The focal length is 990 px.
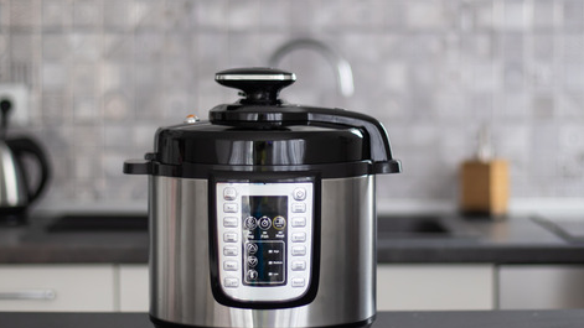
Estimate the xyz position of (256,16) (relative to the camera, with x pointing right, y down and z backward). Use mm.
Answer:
(-98, -403, -2706)

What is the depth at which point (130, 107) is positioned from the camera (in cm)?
273

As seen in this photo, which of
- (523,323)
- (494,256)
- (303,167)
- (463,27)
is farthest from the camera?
(463,27)

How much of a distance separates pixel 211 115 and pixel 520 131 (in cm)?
177

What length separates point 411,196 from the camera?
8.97 ft

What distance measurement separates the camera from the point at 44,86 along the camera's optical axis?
2.73 meters

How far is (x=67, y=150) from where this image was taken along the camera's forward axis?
2738mm

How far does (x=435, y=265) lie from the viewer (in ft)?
7.12

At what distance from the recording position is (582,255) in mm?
2155

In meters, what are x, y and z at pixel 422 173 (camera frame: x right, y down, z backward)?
(0.36, 0.03, -2.72)

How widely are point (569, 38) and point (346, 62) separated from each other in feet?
2.04

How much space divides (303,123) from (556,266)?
4.13 feet

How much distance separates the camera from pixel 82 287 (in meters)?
2.20

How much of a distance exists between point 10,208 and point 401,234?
990 millimetres

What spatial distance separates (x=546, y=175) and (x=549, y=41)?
371mm

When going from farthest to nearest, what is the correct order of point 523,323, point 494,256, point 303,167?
point 494,256, point 523,323, point 303,167

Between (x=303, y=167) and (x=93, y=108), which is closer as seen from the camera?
(x=303, y=167)

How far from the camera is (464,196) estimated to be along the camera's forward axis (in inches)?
104

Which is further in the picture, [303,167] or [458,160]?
[458,160]

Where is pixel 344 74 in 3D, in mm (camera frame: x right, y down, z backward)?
(135, -231, -2558)

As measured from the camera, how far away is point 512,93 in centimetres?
271

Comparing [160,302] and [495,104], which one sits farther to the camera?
[495,104]

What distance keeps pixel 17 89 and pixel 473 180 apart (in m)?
1.24
